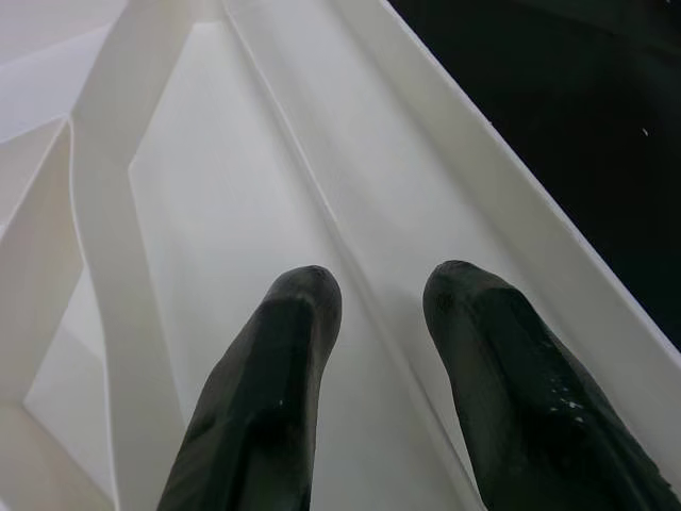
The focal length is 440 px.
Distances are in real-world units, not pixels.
Can you estimate how far the spot at (314, 223) is from the spot at (56, 361)?
9.3 cm
For this image, determine the depth of the spot at (458, 129).
14.2 cm
Report the point-to-point distance between the spot at (238, 196) and the spot at (158, 292).
4.3 cm
Find the distance between the spot at (238, 196) and the camera.
15.6 cm
Report the depth value at the spot at (314, 223).
14.6 cm
In this picture, how far from the camera is the spot at (158, 292)?
14.3 cm
